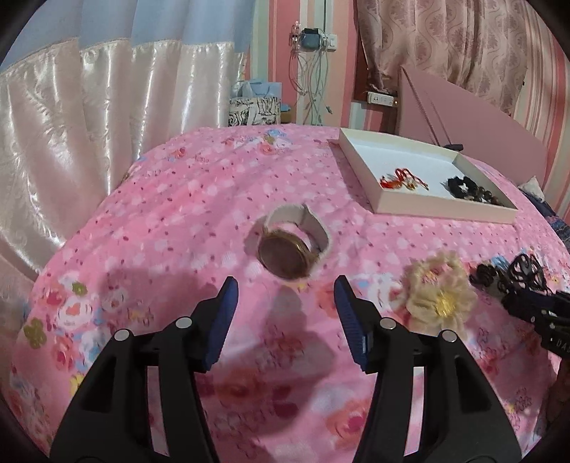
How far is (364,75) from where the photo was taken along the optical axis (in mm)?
890

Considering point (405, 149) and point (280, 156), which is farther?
point (405, 149)

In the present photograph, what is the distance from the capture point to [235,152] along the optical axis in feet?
1.11

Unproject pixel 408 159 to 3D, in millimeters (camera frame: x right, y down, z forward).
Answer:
(256, -142, 392)

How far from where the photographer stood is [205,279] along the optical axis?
164 mm

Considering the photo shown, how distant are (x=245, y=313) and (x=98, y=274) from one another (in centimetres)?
14.8

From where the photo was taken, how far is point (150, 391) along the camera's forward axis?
89 mm

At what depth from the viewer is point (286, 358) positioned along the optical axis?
122mm

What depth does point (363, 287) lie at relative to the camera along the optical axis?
164 mm

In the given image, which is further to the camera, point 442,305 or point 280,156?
point 280,156

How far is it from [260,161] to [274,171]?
0.04 m

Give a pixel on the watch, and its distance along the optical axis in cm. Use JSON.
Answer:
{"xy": [290, 249], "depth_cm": 15.9}

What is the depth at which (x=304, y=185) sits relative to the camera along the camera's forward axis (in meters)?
0.28

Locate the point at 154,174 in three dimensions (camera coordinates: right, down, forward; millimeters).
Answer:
(-199, -81, 287)

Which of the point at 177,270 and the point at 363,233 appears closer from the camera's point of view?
the point at 177,270

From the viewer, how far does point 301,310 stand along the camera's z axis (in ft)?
0.49

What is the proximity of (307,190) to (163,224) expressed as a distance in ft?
0.57

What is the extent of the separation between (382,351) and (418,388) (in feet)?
0.30
